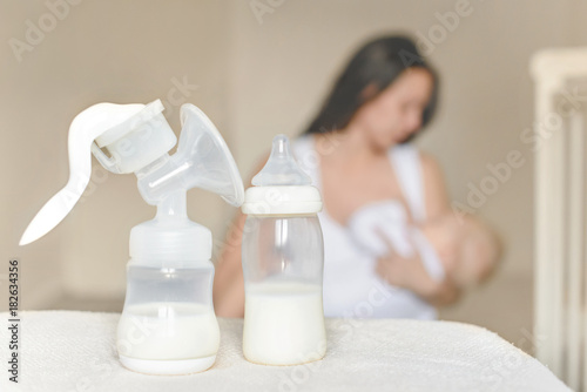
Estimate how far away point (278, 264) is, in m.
0.886
